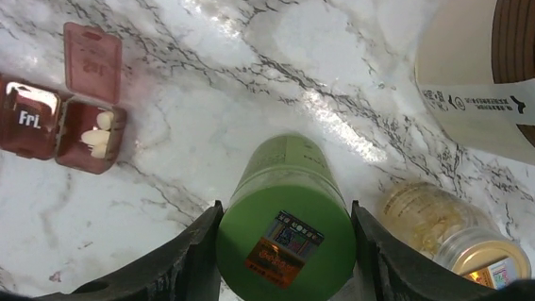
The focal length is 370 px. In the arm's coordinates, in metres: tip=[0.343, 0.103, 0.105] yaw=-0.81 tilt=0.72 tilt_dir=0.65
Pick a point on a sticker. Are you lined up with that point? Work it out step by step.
Sticker: at (286, 247)
Going straight down, the gripper lands at: (289, 216)
Gap right in the picture ≈ -0.002 m
Gap up in the picture ≈ -0.004 m
Picture right, in the arm's axes = (cos(yaw), sin(yaw)) = (cos(-0.81), sin(-0.81)) = (0.689, -0.724)
Picture up, in the arm's axes = (-sin(yaw), cos(yaw)) = (0.724, 0.689)
Move = gap right · picture right + gap up · picture up = -0.002 · (0.689, -0.724) + (-0.004) · (0.724, 0.689) = (-0.004, -0.001) m
New position = tip + move = (0.343, 0.103) + (-0.004, -0.001) = (0.339, 0.102) m
Length of the move = √((-0.004)² + (-0.001)²) = 0.004 m
Lined up (within 0.02 m)? 0.004 < 0.02, so yes
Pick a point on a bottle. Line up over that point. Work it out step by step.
Bottle: at (274, 186)
Going straight down, the gripper lands at: (289, 216)
Gap right in the picture ≈ -0.006 m
Gap up in the picture ≈ 0.018 m
Picture right, in the arm's axes = (cos(yaw), sin(yaw)) = (cos(-0.81), sin(-0.81)) = (0.689, -0.724)
Picture up, in the arm's axes = (-sin(yaw), cos(yaw)) = (0.724, 0.689)
Move = gap right · picture right + gap up · picture up = -0.006 · (0.689, -0.724) + 0.018 · (0.724, 0.689) = (0.009, 0.017) m
New position = tip + move = (0.343, 0.103) + (0.009, 0.017) = (0.352, 0.120) m
Length of the move = √(0.009² + 0.017²) = 0.019 m
Lined up already (within 0.02 m)? 0.019 < 0.02, so yes
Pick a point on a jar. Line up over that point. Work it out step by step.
Jar: at (434, 217)
Going straight down, the gripper lands at: (289, 216)
Gap right in the picture ≈ 0.078 m
Gap up in the picture ≈ -0.014 m
Picture right, in the arm's axes = (cos(yaw), sin(yaw)) = (cos(-0.81), sin(-0.81)) = (0.689, -0.724)
Picture up, in the arm's axes = (-sin(yaw), cos(yaw)) = (0.724, 0.689)
Move = gap right · picture right + gap up · picture up = 0.078 · (0.689, -0.724) + (-0.014) · (0.724, 0.689) = (0.044, -0.066) m
New position = tip + move = (0.343, 0.103) + (0.044, -0.066) = (0.387, 0.037) m
Length of the move = √(0.044² + (-0.066)²) = 0.079 m
Lined up already (within 0.02 m)? 0.079 ≥ 0.02, so no
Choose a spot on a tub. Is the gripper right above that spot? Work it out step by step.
Tub: at (472, 61)
Going straight down, the gripper lands at: (289, 216)
Gap right in the picture ≈ 0.085 m
Gap up in the picture ≈ 0.063 m
Picture right, in the arm's axes = (cos(yaw), sin(yaw)) = (cos(-0.81), sin(-0.81)) = (0.689, -0.724)
Picture up, in the arm's axes = (-sin(yaw), cos(yaw)) = (0.724, 0.689)
Move = gap right · picture right + gap up · picture up = 0.085 · (0.689, -0.724) + 0.063 · (0.724, 0.689) = (0.104, -0.018) m
New position = tip + move = (0.343, 0.103) + (0.104, -0.018) = (0.447, 0.085) m
Length of the move = √(0.104² + (-0.018)²) = 0.106 m
Lined up (within 0.02 m)? 0.106 ≥ 0.02, so no
